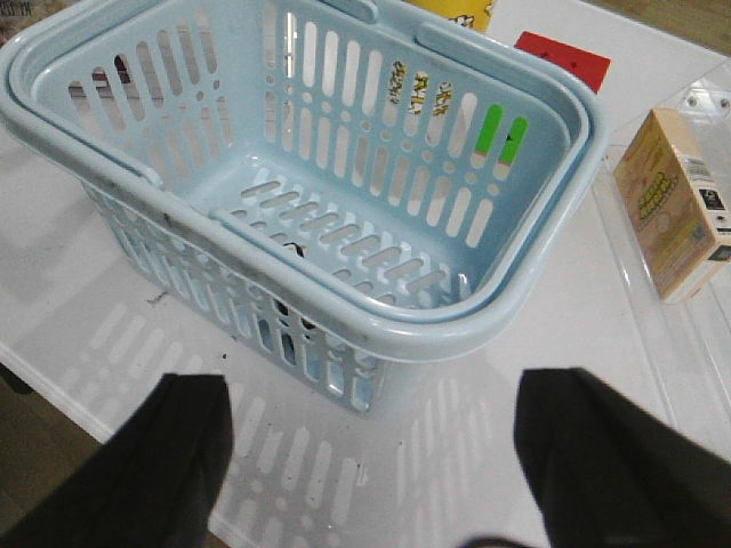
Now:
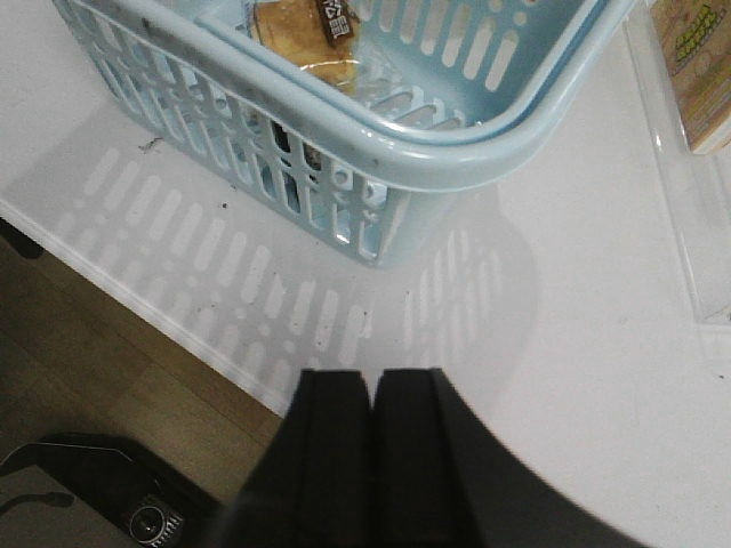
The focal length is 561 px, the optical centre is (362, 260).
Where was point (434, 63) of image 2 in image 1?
[420, 222]
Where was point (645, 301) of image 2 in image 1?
hidden
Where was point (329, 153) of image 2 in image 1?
[323, 327]
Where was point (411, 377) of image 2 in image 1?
on the gripper
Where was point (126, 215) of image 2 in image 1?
[129, 367]
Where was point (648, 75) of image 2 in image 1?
[615, 230]
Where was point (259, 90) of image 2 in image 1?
[263, 274]
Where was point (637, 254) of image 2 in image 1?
hidden
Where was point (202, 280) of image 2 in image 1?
hidden
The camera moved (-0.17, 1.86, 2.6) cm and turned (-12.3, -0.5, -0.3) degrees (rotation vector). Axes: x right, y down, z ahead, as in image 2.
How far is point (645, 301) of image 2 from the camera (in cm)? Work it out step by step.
In image 1: hidden, so can't triangulate
Depth ≈ 40.2 cm
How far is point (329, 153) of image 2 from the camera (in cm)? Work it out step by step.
In image 1: (323, 327)
Lens distortion: small
Corrected for the turn = (323, 327) rotated by (12.3, 0.5, 0.3) degrees = (328, 206)
Shift in y = 206 − 153 = 53 px
Pixels from centre = 206 − 260 = -54 px
Depth = (focal length × move down − pixels from centre × move ahead) / shift = (561 × 1.86 − (-54) × 2.6) / 53 = (1043.46 − (-140.4)) / 53 = 1183.86 / 53 = 22.3 cm
